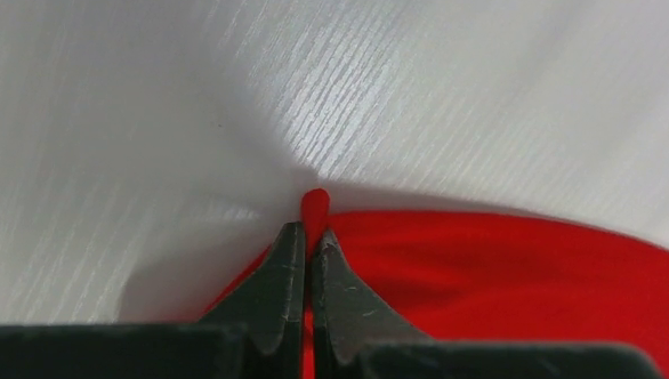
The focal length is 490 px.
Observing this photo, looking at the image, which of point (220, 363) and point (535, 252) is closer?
point (220, 363)

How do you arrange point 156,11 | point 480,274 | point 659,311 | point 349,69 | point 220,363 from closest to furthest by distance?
point 220,363, point 156,11, point 349,69, point 480,274, point 659,311

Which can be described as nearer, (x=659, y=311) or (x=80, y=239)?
(x=80, y=239)

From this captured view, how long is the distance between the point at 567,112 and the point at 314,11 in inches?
3.64

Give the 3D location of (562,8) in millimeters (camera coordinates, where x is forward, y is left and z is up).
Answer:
(142, -65, 51)

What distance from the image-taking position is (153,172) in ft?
0.433

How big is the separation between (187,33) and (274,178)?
0.048 metres

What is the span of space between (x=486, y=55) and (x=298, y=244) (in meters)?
0.076

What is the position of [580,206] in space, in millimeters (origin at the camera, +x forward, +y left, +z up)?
(190, -92, -6)

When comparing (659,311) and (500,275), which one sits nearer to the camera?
(500,275)

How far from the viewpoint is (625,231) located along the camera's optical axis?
206mm

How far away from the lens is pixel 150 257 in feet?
0.481

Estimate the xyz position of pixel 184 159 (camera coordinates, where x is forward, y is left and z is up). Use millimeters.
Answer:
(133, 41, 8)

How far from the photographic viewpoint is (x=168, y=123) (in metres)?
0.126

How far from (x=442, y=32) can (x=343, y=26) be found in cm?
2.9

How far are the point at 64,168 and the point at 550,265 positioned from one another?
17.2 cm

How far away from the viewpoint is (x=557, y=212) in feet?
0.617

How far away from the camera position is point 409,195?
0.162m

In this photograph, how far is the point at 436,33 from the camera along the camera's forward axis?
0.134m

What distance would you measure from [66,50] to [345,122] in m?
0.073

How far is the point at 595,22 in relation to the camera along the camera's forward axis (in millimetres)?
147

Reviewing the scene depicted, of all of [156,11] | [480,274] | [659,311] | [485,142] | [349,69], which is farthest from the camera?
[659,311]

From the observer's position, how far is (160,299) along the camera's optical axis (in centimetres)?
15.6
